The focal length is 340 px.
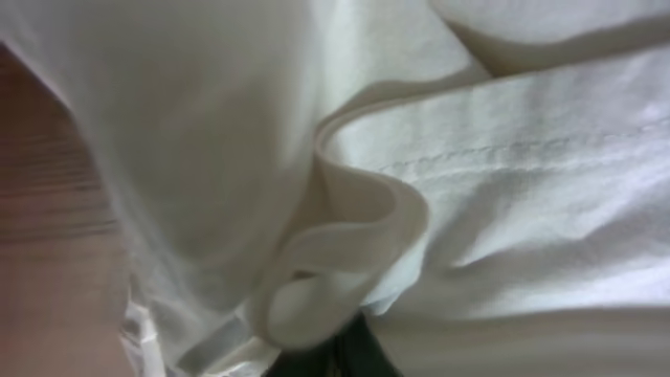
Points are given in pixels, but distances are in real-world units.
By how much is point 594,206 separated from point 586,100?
3.7 cm

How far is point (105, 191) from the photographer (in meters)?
0.105

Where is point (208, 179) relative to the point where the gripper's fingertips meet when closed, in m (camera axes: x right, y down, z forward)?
(-0.037, -0.037, 0.006)

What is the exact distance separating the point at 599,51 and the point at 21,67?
0.140 meters

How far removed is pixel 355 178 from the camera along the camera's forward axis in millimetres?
97

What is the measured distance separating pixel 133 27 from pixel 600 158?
0.413 feet

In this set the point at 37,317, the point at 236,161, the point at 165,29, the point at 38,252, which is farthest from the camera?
the point at 37,317

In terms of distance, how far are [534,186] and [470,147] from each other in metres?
0.024

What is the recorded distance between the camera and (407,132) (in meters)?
0.092

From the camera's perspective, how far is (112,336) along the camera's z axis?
16.0cm

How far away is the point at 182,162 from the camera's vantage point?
3.87 inches

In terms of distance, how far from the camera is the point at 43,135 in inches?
3.66

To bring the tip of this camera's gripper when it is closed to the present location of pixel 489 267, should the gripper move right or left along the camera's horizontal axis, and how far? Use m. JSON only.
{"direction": "right", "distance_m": 0.054}

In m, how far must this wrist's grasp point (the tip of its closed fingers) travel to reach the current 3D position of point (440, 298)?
0.046

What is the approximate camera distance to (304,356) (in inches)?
2.40

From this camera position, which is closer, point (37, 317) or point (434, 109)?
point (434, 109)

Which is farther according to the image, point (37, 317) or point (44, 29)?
point (37, 317)

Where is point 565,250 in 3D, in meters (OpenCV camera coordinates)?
(0.077, 0.021, 0.113)

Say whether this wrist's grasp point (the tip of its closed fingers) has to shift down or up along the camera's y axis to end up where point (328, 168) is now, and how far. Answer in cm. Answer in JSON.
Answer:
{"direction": "up", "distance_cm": 4.0}

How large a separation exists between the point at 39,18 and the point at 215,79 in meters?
0.040

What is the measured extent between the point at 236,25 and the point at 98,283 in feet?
0.390

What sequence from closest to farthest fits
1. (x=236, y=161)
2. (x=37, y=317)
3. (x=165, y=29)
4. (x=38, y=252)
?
(x=165, y=29) → (x=236, y=161) → (x=38, y=252) → (x=37, y=317)

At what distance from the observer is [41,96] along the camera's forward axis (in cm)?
8.6

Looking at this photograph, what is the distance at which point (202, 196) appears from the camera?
105 millimetres

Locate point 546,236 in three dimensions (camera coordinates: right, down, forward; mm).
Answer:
(69, 15, 111)

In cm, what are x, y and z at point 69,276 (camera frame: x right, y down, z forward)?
(-10.4, 3.4, 13.1)
